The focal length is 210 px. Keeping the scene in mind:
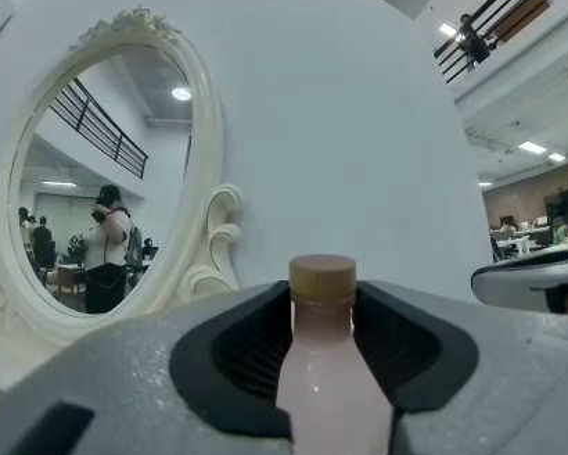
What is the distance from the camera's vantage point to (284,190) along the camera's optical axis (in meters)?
0.397

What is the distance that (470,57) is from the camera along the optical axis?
1761 mm

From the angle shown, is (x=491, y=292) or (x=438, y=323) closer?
(x=438, y=323)

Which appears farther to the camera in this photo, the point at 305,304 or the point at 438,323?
the point at 305,304

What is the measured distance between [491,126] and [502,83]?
0.981 meters

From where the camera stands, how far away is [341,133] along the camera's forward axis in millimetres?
430

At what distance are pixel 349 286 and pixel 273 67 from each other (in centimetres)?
51.7

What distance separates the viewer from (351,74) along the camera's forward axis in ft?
1.486

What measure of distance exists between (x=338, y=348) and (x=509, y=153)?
5.299 metres

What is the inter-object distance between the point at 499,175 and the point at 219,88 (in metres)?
6.748

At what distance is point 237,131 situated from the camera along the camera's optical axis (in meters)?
0.389

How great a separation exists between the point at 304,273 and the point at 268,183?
0.310 m

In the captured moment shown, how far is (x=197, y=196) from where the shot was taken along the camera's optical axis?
0.326 meters

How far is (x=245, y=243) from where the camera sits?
1.243ft

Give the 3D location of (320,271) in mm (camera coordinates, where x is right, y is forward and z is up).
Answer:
(17, 101, -21)

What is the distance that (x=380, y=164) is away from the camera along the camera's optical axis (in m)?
0.441

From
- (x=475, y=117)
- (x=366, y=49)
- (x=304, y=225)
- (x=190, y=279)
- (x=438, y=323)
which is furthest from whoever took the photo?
(x=475, y=117)

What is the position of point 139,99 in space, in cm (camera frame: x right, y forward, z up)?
(-33.0, 36.9, 25.8)

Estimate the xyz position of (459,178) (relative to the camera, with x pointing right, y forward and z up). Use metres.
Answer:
(0.533, 0.492, 0.130)

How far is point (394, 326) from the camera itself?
3.12 inches

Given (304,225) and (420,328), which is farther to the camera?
(304,225)

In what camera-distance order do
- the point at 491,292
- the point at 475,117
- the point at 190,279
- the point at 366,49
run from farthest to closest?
the point at 475,117
the point at 366,49
the point at 190,279
the point at 491,292

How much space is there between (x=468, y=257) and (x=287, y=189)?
1.799 ft
